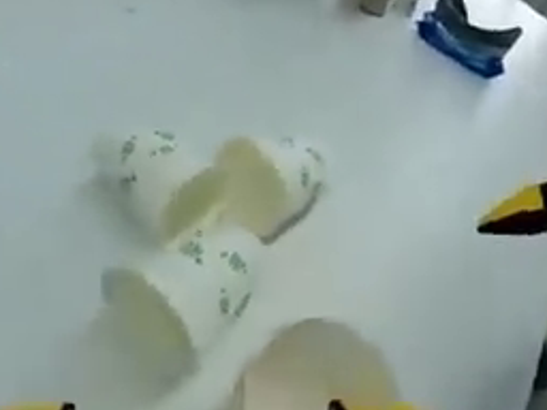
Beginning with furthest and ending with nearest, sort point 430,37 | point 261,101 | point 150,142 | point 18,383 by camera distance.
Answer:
point 430,37 → point 261,101 → point 150,142 → point 18,383

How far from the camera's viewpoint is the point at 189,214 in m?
0.301

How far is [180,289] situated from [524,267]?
1.256ft

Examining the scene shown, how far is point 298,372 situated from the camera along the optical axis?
18.5cm

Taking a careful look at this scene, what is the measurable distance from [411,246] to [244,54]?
29.3cm

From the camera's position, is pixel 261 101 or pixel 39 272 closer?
pixel 39 272

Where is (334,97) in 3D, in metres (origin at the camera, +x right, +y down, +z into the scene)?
(0.073, -0.124, 0.511)

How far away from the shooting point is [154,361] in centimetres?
25.9

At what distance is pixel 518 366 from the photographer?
346mm

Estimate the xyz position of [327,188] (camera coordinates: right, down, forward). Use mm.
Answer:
(49, -14, 406)

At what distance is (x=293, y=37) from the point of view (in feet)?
1.915

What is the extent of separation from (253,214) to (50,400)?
0.185m

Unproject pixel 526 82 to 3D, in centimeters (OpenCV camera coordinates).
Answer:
(54.4, -24.8, 82.1)

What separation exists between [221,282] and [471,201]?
0.340 m

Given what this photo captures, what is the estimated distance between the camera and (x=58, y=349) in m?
0.241

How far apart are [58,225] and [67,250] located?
2.3 centimetres

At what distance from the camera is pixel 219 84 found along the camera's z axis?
460 mm

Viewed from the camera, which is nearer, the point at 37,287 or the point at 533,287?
the point at 37,287

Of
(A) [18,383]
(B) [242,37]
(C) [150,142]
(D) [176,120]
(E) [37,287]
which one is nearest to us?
(A) [18,383]

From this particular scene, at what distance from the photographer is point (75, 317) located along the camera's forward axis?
25.8 cm

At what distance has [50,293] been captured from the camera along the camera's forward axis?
0.857 ft

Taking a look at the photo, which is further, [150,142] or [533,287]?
[533,287]

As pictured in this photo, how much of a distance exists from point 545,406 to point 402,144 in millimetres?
324
